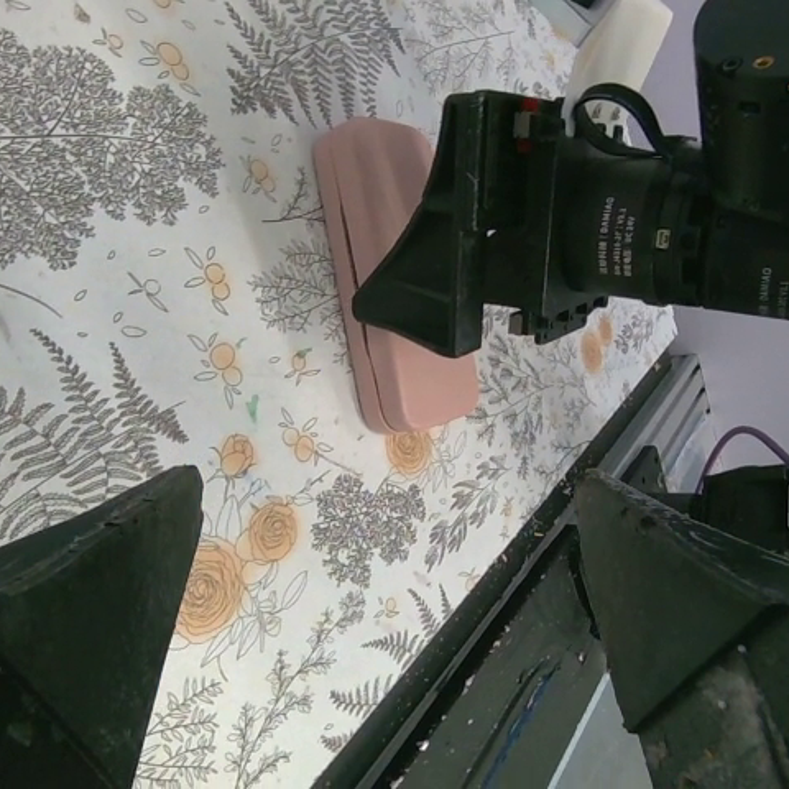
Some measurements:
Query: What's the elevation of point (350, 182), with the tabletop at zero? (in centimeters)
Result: 2.0 centimetres
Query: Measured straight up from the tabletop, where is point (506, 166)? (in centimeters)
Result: 11.9 centimetres
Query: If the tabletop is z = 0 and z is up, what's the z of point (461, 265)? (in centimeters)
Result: 9.9 centimetres
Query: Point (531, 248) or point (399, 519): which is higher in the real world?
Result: point (531, 248)
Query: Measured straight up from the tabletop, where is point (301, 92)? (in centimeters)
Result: 0.0 centimetres
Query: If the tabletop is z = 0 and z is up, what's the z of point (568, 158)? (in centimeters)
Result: 13.7 centimetres
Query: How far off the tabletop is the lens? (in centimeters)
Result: 24.1 centimetres
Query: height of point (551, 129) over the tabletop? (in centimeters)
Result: 13.6 centimetres
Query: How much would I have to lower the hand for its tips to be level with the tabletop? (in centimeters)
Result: 13.8 centimetres
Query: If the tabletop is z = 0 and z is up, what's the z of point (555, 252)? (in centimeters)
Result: 12.4 centimetres
